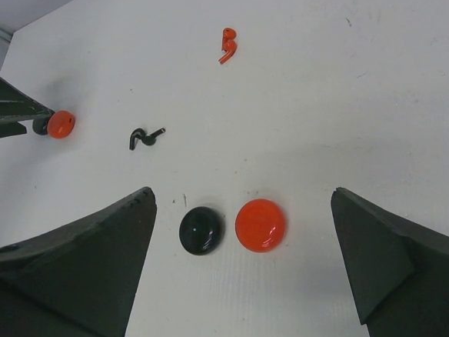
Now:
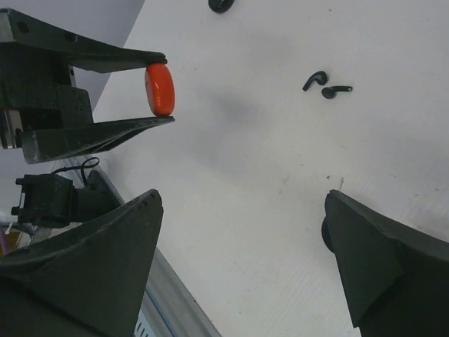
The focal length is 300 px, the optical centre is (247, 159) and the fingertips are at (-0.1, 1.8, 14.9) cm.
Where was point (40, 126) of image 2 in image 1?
out of view
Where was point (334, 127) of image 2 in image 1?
[163, 162]
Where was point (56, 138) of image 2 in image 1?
out of view
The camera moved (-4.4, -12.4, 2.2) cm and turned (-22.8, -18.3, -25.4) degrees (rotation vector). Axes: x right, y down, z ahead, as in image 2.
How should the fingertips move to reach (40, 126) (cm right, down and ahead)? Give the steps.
Match in image 1: out of view, so can't triangulate
Depth: about 22.8 cm
Right of the camera: about -15.9 cm
Down from the camera: about -2.5 cm
Offset = (right, down, depth) - fingertips = (-15.9, -2.5, 22.8) - (-0.1, 1.8, 14.9) = (-15.8, -4.3, 7.9) cm
Between the fingers? no
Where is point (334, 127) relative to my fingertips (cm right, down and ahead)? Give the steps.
Match in image 1: (163, 162)
Lens distortion: small
With the camera's turn undone = (163, 162) rotated by (22.8, 18.3, 25.4) degrees = (291, 23)
Shift in y = 23 - 127 = -104 px
Pixels from centre = 23 - 159 = -136 px
Depth = (focal length * move down - pixels from centre * move ahead) / shift = (300 * (-12.4) - (-136) * 2.2) / (-104) = (-3720 - (-299.2)) / (-104) = -3420.8 / (-104) = 32.9 cm
Right of the camera = (x - centre x) * depth / focal length = (334 - 247) * 32.9 / 300 = 9.5 cm
Down from the camera = (y - centre y) * depth / focal length = (127 - 159) * 32.9 / 300 = -3.5 cm
Offset = (right, down, depth) - fingertips = (9.5, -3.5, 32.9) - (-0.1, 1.8, 14.9) = (9.6, -5.3, 18.0) cm
Between the fingers? no
